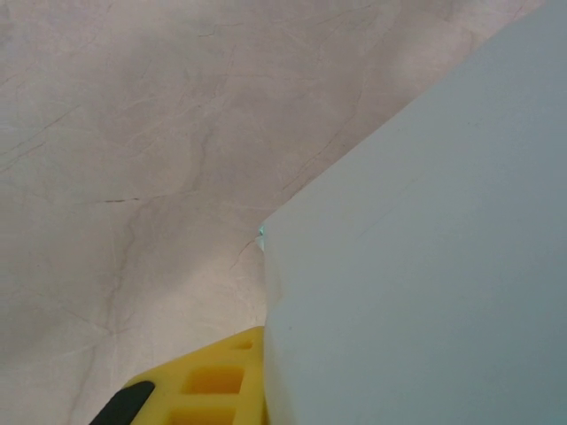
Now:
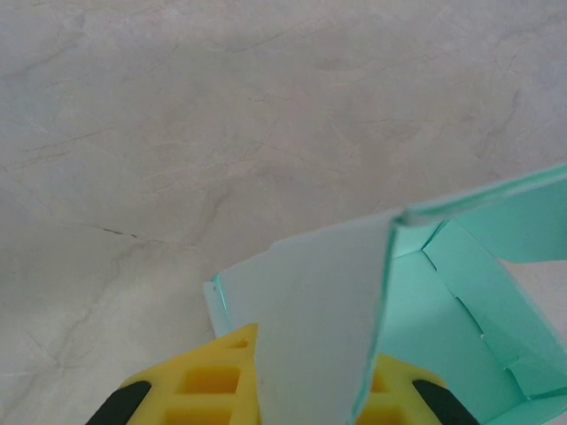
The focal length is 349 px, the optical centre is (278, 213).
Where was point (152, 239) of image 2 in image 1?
[154, 196]
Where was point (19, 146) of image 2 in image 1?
out of view
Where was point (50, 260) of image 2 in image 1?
[67, 244]
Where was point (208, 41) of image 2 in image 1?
out of view
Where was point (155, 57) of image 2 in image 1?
[92, 24]
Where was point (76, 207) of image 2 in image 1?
[72, 190]
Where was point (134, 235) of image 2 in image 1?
[136, 198]
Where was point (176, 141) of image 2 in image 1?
[143, 98]
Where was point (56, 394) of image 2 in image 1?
[118, 357]
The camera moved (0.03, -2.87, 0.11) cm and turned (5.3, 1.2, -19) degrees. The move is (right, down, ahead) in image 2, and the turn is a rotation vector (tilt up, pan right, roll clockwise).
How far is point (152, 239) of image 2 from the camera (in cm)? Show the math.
In image 1: (154, 196)
Lens distortion: small
Corrected for the turn = (154, 196) rotated by (-5.3, -1.2, 19) degrees = (154, 187)
Disparity in y = 187 - 239 = -52 px
Pixels from centre = 187 - 213 = -26 px
Depth = (focal length * move down - pixels from centre * move ahead) / disparity = (349 * (-2.87) - (-26) * 0.11) / (-52) = (-1001.63 - (-2.86)) / (-52) = -998.77 / (-52) = 19.2 cm
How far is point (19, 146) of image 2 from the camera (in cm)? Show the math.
In image 1: out of view, so can't triangulate
Estimated depth ≈ 18.5 cm
